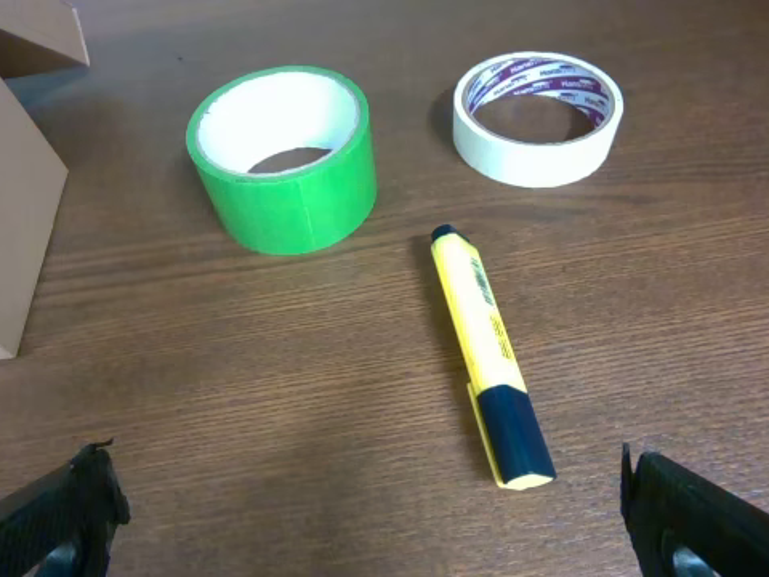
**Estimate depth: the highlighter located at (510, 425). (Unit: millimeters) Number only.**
182

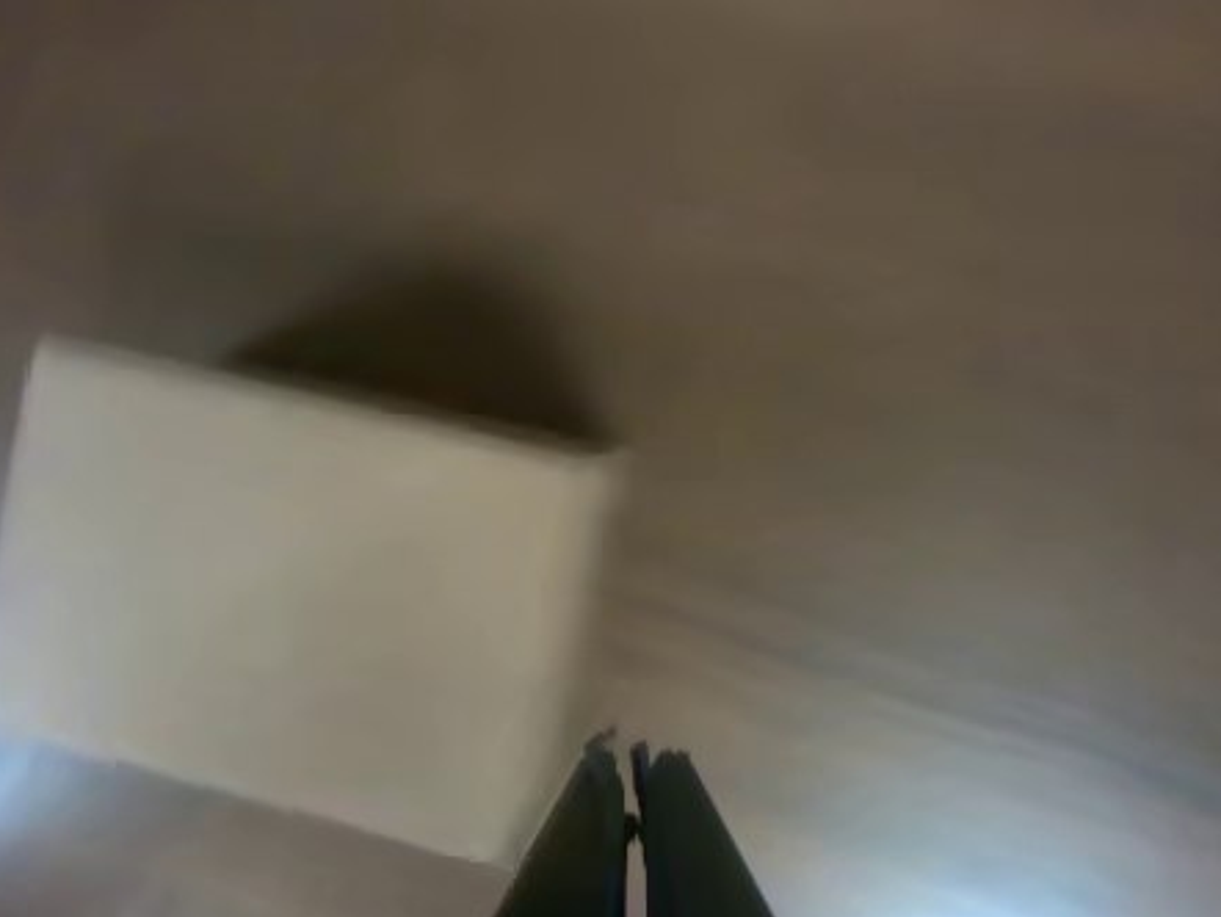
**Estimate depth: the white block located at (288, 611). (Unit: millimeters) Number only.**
289

